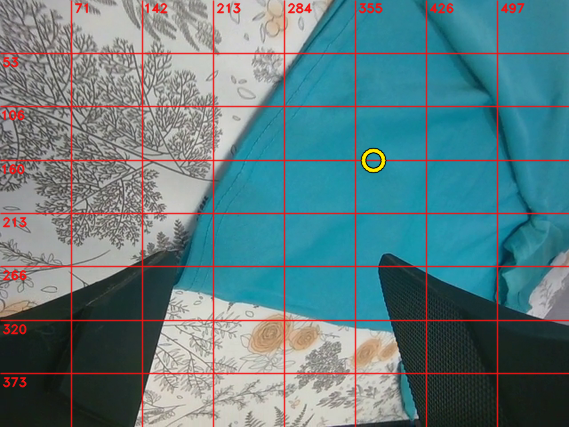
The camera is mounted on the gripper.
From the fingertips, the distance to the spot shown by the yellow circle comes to 13.3 cm.
